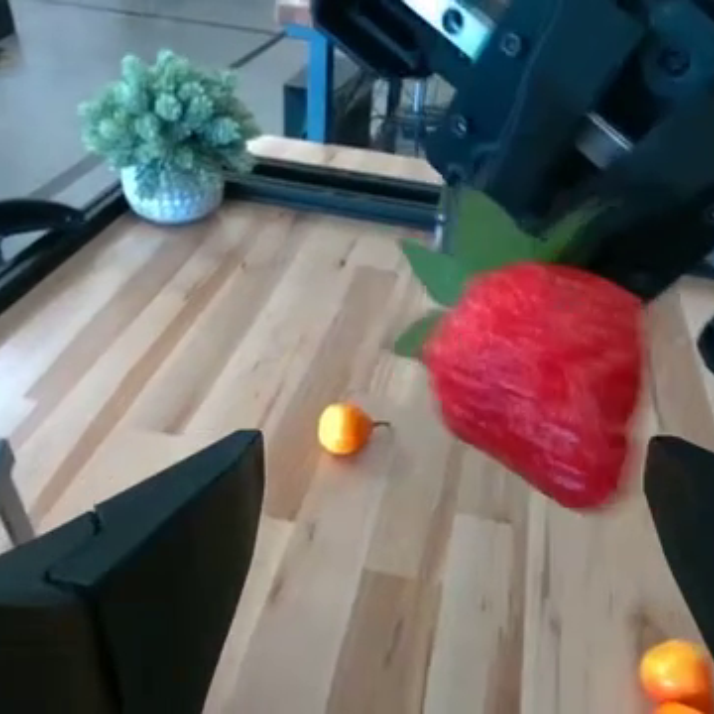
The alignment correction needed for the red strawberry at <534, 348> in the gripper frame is 0.7 centimeters right and 3.0 centimeters up.
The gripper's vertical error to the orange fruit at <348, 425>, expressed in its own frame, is 11.9 centimeters down.
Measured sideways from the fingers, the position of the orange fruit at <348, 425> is 4.3 centimeters left.
